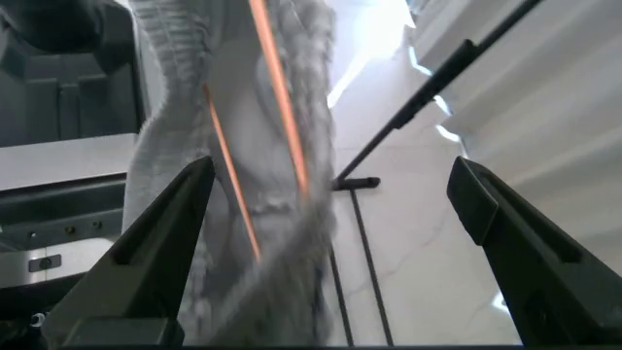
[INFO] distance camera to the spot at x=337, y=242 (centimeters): 115.1
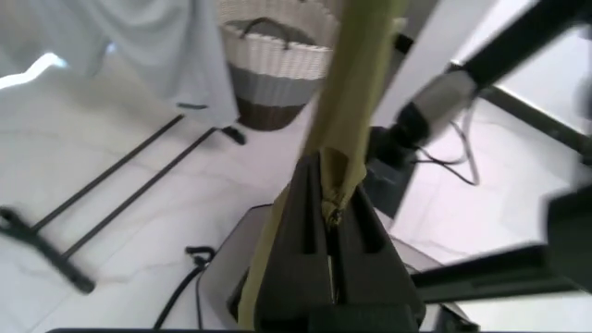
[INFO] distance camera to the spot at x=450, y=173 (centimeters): 136.7
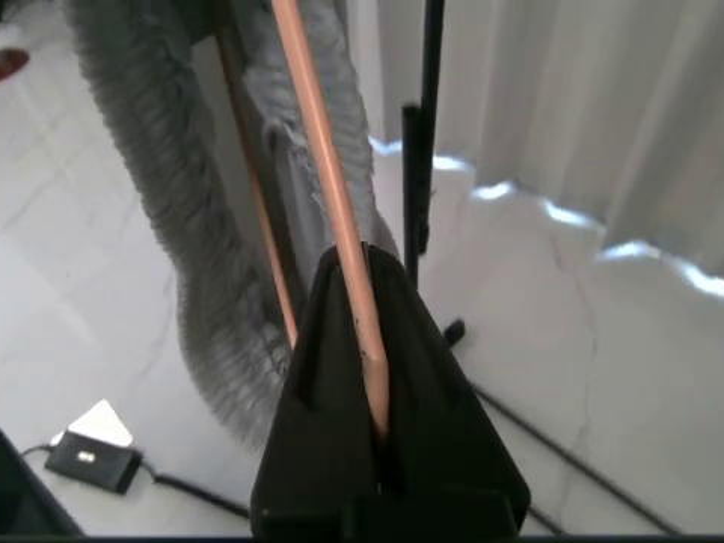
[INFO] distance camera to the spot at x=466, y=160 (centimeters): 160.8
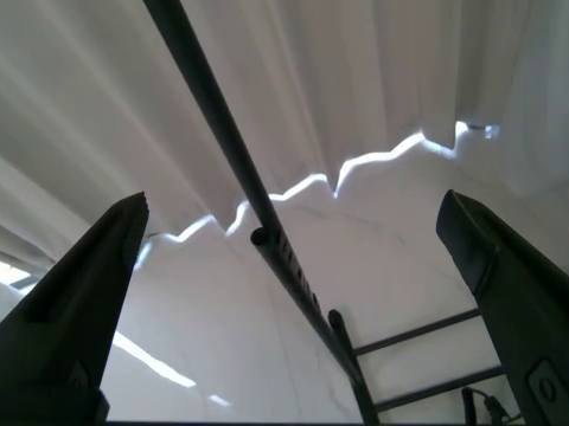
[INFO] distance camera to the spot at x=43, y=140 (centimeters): 99.5
